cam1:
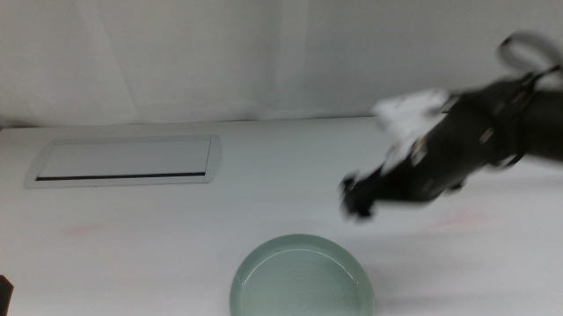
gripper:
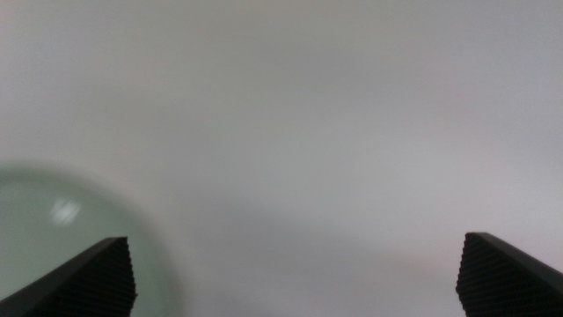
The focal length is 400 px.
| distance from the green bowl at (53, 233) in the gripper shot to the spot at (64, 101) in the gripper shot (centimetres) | 7.8 |
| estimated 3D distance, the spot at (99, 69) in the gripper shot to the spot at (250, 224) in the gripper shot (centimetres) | 13.1 |
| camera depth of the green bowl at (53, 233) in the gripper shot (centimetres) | 22.9 |
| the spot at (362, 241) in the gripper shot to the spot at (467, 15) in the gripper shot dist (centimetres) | 14.9 |
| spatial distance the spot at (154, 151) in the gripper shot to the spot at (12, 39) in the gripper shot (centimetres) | 11.5 |
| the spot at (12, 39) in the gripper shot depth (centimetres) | 24.6 |
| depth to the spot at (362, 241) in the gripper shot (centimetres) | 22.4 |
